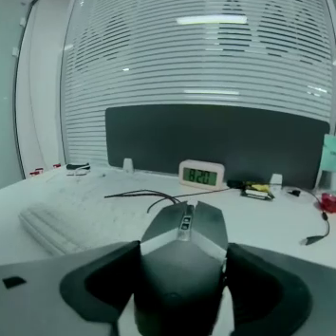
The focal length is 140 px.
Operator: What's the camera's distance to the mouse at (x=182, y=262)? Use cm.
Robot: 7.0 centimeters
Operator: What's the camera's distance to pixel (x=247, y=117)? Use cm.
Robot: 37.7 centimeters
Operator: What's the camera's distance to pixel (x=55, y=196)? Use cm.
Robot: 35.9 centimeters
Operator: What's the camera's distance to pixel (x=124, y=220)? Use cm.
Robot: 27.4 centimeters
